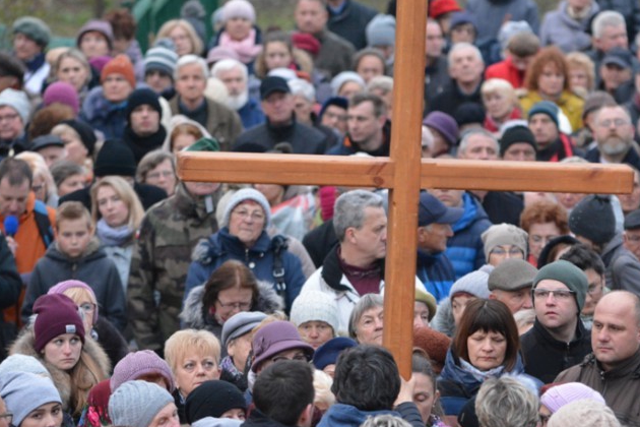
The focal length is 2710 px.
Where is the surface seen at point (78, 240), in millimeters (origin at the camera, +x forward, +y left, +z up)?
(16254, 1446, -161)

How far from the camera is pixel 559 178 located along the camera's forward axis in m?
10.7

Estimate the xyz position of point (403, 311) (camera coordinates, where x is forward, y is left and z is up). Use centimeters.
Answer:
(1070, -33, -39)

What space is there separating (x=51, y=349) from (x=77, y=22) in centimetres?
2446

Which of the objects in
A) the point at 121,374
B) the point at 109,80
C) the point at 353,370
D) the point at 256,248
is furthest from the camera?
the point at 109,80

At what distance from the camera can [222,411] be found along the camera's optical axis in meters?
11.6

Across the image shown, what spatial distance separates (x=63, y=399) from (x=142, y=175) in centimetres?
573

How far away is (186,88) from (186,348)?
932 centimetres

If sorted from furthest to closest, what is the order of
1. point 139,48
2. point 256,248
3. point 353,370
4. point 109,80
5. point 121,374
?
point 139,48 → point 109,80 → point 256,248 → point 121,374 → point 353,370

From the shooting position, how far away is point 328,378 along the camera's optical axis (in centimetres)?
1178

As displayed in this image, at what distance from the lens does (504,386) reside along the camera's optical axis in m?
10.5

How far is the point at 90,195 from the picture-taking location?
18.0 m

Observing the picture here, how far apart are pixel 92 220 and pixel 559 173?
276 inches

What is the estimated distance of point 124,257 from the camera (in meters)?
17.5

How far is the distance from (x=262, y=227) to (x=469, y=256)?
1649 millimetres

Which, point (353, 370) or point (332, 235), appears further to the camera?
point (332, 235)

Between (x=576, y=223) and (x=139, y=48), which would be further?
(x=139, y=48)

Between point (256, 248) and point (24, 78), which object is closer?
point (256, 248)

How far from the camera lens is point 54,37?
35.0 m

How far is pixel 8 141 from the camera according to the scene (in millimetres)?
21221

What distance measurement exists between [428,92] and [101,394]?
1200 centimetres

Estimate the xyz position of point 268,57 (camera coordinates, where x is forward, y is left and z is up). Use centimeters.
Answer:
(2415, 46, 139)

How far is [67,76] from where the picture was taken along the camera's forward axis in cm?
2321
